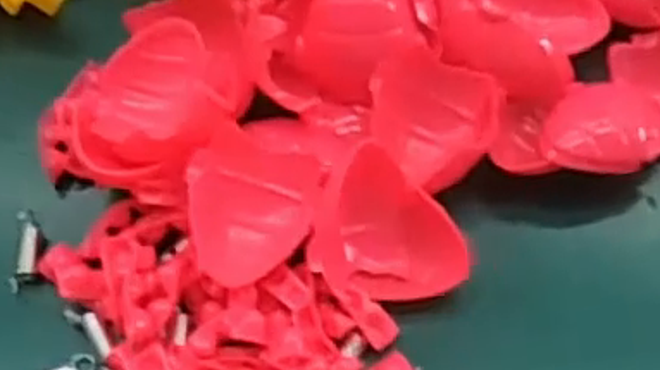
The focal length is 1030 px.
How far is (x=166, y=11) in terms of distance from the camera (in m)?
0.336

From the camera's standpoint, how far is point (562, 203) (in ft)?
1.123

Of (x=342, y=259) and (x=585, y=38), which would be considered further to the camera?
(x=585, y=38)

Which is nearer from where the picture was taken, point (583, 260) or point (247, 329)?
point (247, 329)

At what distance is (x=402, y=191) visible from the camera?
31.4 centimetres

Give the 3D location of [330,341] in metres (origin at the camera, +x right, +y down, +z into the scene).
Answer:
(0.000, 0.046, 0.298)

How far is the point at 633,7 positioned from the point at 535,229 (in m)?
0.080

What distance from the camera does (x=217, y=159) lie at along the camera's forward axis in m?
0.300

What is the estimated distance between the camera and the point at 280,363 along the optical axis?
0.295 meters

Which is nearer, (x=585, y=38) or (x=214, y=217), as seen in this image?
(x=214, y=217)

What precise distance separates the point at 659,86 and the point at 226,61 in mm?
144

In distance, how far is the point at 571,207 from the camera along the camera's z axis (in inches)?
13.47

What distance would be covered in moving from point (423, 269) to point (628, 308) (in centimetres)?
6.9

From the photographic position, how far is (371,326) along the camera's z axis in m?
0.303

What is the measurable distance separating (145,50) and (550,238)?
0.145m

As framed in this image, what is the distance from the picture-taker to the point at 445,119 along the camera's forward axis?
32.3 cm

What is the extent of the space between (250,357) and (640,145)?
5.33 inches

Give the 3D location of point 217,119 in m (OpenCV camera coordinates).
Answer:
(-0.032, -0.019, 0.301)

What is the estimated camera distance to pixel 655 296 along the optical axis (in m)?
0.326

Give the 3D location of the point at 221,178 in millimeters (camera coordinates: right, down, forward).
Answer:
(-31, -2, 301)

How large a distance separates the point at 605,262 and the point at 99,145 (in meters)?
0.166
